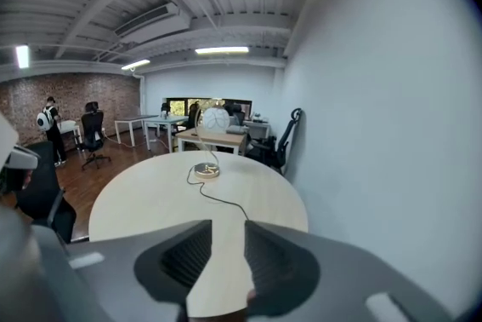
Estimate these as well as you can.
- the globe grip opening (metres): 0.12
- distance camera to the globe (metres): 0.54
